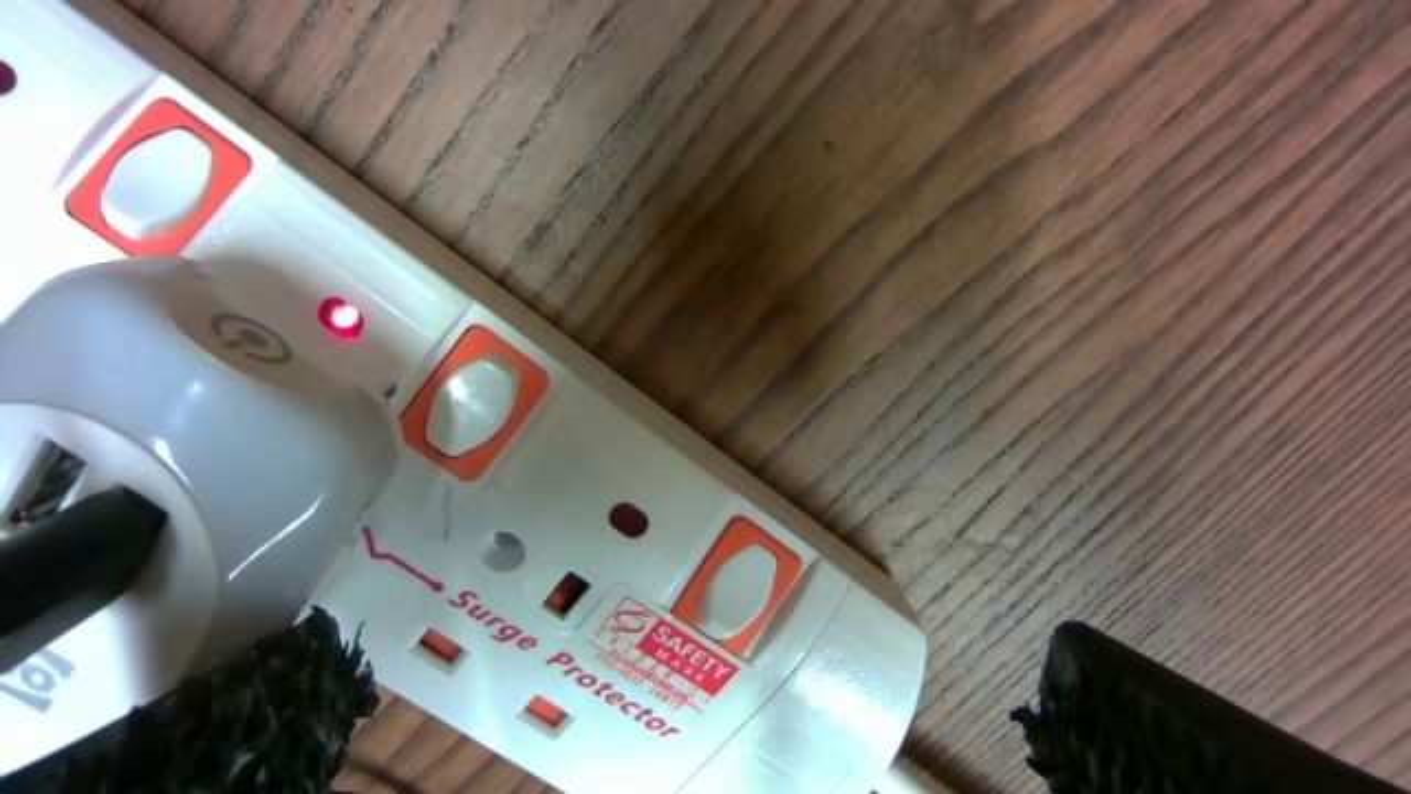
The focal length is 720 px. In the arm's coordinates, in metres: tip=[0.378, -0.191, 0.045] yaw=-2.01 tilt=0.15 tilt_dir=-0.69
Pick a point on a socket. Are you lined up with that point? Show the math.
Socket: at (728, 530)
Going straight down, the gripper lands at: (692, 555)
Gap right in the image ≈ 0.006 m
Gap up in the image ≈ 0.003 m
Image right, in the arm's axes = (cos(yaw), sin(yaw)) = (cos(-2.01), sin(-2.01)) = (-0.425, -0.905)
Image up, in the arm's axes = (-sin(yaw), cos(yaw)) = (0.905, -0.425)
Move = gap right × image right + gap up × image up = 0.006 × (-0.425, -0.905) + 0.003 × (0.905, -0.425) = (0.000, -0.007) m
New position = tip + move = (0.378, -0.191) + (0.000, -0.007) = (0.378, -0.198) m
Length of the move = √(0.000² + (-0.007)²) = 0.007 m
Lined up (within 0.02 m)? 0.007 < 0.02, so yes
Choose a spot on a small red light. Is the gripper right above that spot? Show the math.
Small red light: at (345, 320)
Going straight down, the gripper lands at: (692, 555)
Gap right in the image ≈ -0.054 m
Gap up in the image ≈ 0.040 m
Image right, in the arm's axes = (cos(yaw), sin(yaw)) = (cos(-2.01), sin(-2.01)) = (-0.425, -0.905)
Image up, in the arm's axes = (-sin(yaw), cos(yaw)) = (0.905, -0.425)
Move = gap right × image right + gap up × image up = -0.054 × (-0.425, -0.905) + 0.040 × (0.905, -0.425) = (0.059, 0.032) m
New position = tip + move = (0.378, -0.191) + (0.059, 0.032) = (0.437, -0.159) m
Length of the move = √(0.059² + 0.032²) = 0.067 m
Lined up (within 0.02 m)? 0.067 ≥ 0.02, so no
